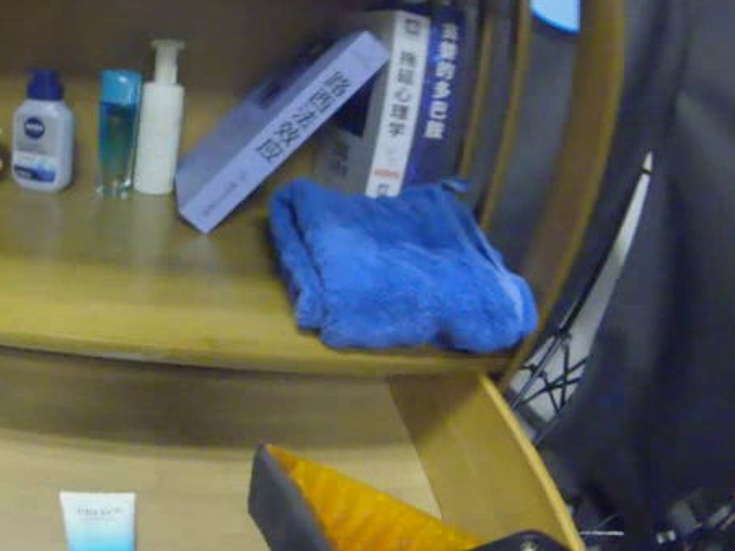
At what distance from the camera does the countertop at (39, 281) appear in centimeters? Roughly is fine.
30 cm
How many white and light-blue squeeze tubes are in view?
Just one
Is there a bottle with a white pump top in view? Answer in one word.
Yes
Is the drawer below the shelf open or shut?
It is open
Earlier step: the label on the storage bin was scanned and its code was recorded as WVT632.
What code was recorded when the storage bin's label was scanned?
The recorded code was WVT632.
